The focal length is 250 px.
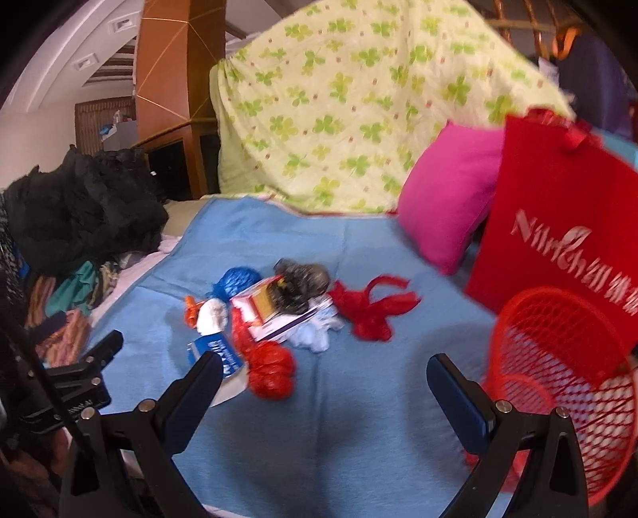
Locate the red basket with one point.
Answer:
(558, 378)

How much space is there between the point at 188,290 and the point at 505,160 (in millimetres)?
614

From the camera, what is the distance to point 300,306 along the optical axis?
1.138 feet

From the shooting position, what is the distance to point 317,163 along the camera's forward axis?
929 millimetres

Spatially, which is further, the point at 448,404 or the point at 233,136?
the point at 233,136

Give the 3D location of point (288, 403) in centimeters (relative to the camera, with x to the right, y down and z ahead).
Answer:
(-4.0, 14.2, 25.6)

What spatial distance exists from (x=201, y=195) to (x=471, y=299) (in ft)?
3.649

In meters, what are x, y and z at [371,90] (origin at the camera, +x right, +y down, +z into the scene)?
(0.203, -0.797, 0.781)

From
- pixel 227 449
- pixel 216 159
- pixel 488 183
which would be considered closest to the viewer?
pixel 227 449

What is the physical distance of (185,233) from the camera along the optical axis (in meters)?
0.698

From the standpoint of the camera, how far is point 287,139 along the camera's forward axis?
925mm

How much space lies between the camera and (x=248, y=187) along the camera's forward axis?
3.551 ft

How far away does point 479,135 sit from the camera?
386 mm

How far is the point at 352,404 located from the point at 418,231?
0.421 m

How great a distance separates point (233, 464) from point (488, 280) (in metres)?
0.441

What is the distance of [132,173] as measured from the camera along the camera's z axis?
743mm

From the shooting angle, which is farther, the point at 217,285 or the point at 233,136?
the point at 233,136

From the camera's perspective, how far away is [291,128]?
90.6cm
